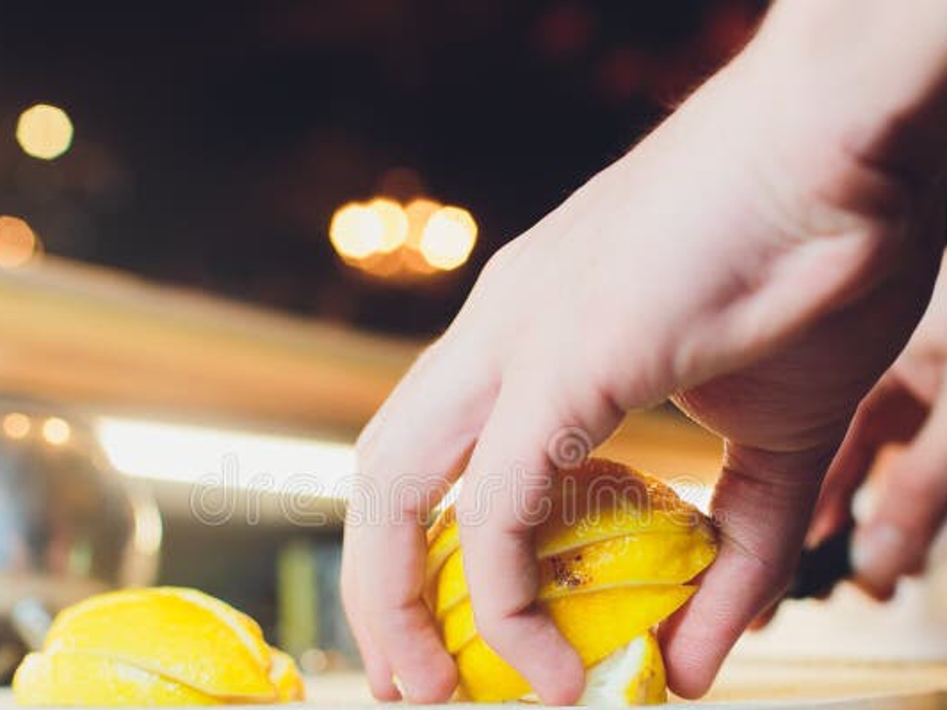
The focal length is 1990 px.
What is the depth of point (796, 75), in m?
0.40
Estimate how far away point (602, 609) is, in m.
0.52
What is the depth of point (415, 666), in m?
0.52
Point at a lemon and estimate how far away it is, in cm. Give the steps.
Position in the image: (153, 655)
Endpoints: (29, 655), (292, 662)
Apparent span = √((292 − 29)² + (662 − 655)²) = 263 px
True span ≈ 7.3 cm
Depth = focal length × true span / apparent span = 1990 × 7.3 / 263 = 55.2 cm
